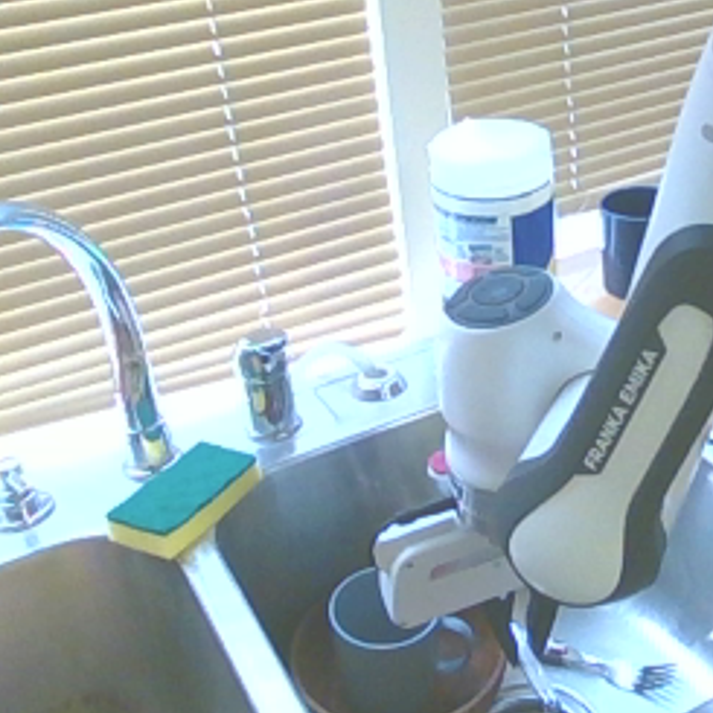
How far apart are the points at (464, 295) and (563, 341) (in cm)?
7.0
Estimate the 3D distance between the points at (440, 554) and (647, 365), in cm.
28.9
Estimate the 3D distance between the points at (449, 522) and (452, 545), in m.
0.02
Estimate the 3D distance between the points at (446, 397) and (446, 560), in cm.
13.3
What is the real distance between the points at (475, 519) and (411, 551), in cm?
4.8
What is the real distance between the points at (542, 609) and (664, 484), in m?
0.32
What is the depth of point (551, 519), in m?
0.60
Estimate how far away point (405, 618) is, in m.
0.79
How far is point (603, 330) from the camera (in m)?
0.69
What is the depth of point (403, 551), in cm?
76.1
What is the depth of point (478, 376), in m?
0.69
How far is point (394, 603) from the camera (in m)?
0.77
